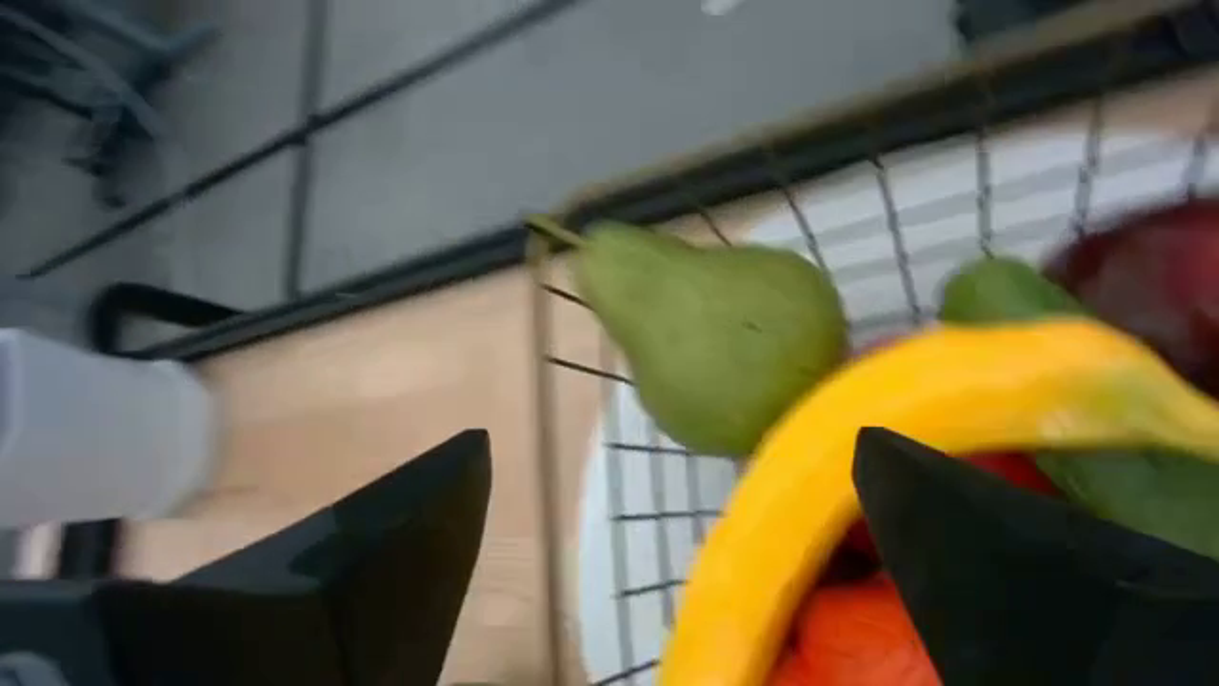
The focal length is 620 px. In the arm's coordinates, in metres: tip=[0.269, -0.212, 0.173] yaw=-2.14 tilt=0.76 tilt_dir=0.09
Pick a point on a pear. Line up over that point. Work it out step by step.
Pear: pixel (720, 317)
Spot straight below the gripper: (781, 463)
Error right in the picture ≈ -0.016 m
Error up in the picture ≈ 0.043 m
Picture right, in the arm's axes = (cos(yaw), sin(yaw)) = (cos(-2.14), sin(-2.14)) = (-0.539, -0.842)
Picture up, in the arm's axes = (-sin(yaw), cos(yaw)) = (0.842, -0.539)
Move = error right × picture right + error up × picture up = -0.016 × (-0.539, -0.842) + 0.043 × (0.842, -0.539) = (0.045, -0.010) m
New position = tip + move = (0.269, -0.212) + (0.045, -0.010) = (0.314, -0.222) m
Length of the move = √(0.045² + (-0.010)²) = 0.046 m
Lined up already (within 0.02 m)? 0.046 ≥ 0.02, so no
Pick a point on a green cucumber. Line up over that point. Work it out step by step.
Green cucumber: pixel (1149, 486)
Spot straight below the gripper: (781, 463)
Error right in the picture ≈ 0.081 m
Error up in the picture ≈ -0.005 m
Picture right, in the arm's axes = (cos(yaw), sin(yaw)) = (cos(-2.14), sin(-2.14)) = (-0.539, -0.842)
Picture up, in the arm's axes = (-sin(yaw), cos(yaw)) = (0.842, -0.539)
Move = error right × picture right + error up × picture up = 0.081 × (-0.539, -0.842) + (-0.005) × (0.842, -0.539) = (-0.048, -0.066) m
New position = tip + move = (0.269, -0.212) + (-0.048, -0.066) = (0.221, -0.278) m
Length of the move = √((-0.048)² + (-0.066)²) = 0.082 m
Lined up already (within 0.02 m)? 0.082 ≥ 0.02, so no
